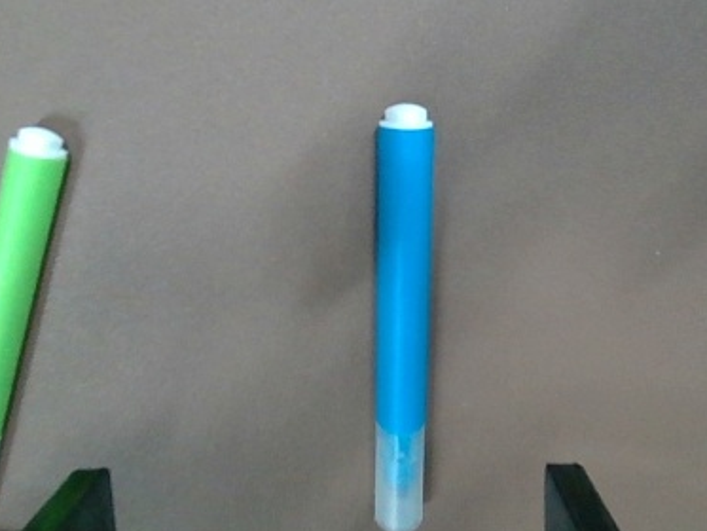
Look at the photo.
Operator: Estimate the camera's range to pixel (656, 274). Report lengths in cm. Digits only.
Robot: 22.5
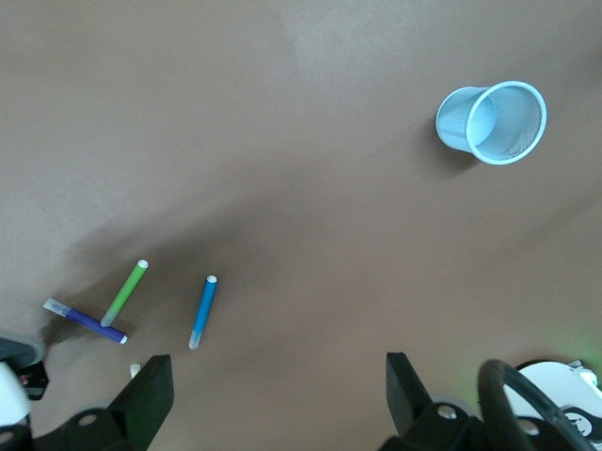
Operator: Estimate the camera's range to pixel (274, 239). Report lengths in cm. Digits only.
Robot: 53.9
